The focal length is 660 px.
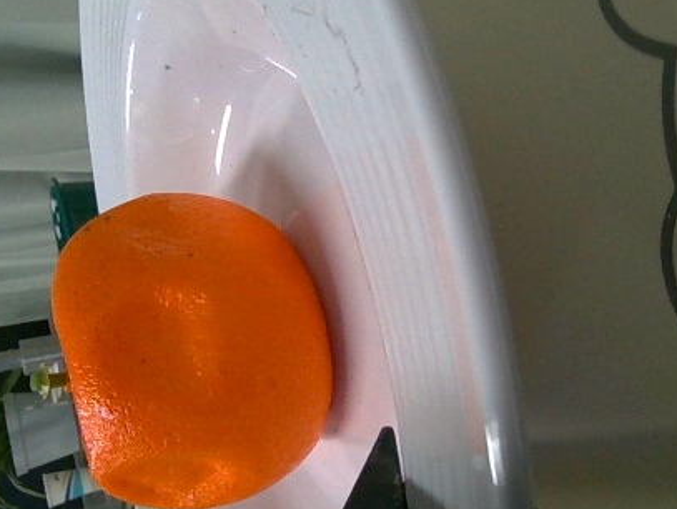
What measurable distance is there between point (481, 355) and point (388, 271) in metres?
0.017

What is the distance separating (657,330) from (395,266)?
0.062 metres

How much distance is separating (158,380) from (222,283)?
0.024 meters

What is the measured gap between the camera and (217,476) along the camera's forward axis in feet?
0.464

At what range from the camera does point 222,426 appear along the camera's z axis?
0.454 ft

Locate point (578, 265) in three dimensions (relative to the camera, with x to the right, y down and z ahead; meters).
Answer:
(0.045, 0.002, 0.124)

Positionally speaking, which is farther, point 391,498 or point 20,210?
point 20,210

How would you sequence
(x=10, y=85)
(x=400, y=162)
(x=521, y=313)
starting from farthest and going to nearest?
(x=10, y=85) → (x=521, y=313) → (x=400, y=162)

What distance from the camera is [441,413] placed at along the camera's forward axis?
68 mm

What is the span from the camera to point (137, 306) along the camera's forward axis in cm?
13.8

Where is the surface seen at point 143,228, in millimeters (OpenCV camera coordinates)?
(-43, -6, 146)

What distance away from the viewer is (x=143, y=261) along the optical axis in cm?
14.1

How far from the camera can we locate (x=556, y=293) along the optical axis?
130mm

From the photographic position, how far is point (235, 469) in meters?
0.142

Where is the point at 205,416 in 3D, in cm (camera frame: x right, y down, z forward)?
(-2.8, 3.4, 13.7)

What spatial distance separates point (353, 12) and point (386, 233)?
23mm

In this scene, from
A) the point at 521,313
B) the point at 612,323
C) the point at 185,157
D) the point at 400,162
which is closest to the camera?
the point at 400,162

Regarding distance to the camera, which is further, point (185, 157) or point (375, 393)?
point (185, 157)

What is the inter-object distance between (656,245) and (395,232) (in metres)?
0.061

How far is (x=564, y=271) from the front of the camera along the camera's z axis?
0.127 metres

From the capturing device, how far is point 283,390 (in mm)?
145

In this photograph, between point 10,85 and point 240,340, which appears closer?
point 240,340

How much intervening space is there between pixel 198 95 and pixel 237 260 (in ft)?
0.189
